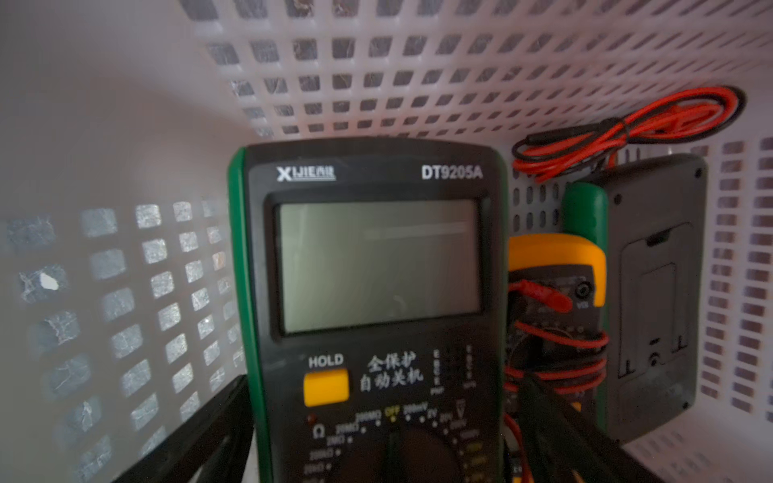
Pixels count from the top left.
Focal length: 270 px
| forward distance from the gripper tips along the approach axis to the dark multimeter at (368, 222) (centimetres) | 0.9 |
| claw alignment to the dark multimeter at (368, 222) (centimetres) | left: 0.5, up: 5.6 |
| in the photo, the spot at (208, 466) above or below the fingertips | below |
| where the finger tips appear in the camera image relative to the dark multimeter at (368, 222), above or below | below |
